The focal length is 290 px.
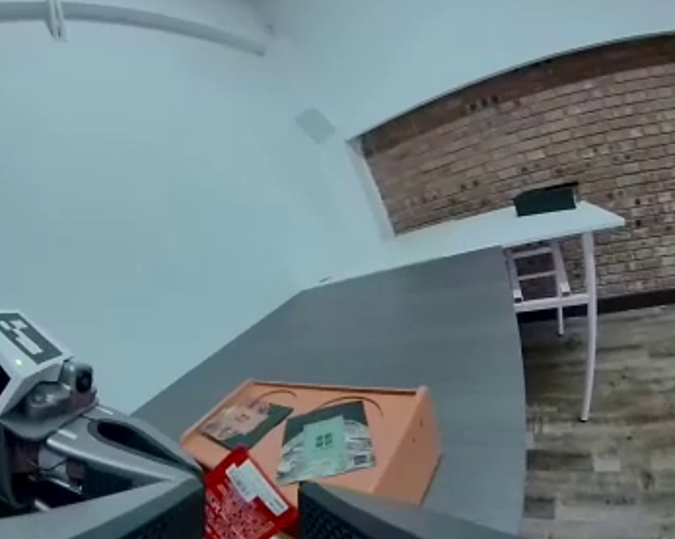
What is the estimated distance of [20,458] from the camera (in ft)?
0.264

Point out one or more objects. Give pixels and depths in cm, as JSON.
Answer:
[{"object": "small red packet", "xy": [236, 495], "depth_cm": 13.0}]

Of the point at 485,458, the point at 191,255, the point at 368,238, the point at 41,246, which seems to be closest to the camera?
the point at 485,458

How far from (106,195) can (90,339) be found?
0.405 meters

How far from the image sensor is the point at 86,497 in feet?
0.307

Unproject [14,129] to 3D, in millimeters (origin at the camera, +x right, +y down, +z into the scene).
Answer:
(-772, -434, 467)

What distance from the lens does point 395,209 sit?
192.6 centimetres

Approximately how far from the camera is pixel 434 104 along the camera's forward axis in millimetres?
1647

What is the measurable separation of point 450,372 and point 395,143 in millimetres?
1682

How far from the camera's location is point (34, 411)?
97mm

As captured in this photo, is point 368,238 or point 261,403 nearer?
point 261,403

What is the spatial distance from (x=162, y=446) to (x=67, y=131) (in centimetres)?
92.3

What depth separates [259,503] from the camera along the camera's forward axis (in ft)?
0.436

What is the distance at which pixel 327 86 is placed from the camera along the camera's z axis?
171.0 centimetres

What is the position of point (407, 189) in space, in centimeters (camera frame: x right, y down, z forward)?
(42.6, -48.3, 186.3)

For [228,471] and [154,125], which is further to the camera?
[154,125]

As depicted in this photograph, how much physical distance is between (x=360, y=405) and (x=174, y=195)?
0.883 m

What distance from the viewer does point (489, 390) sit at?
0.324 metres
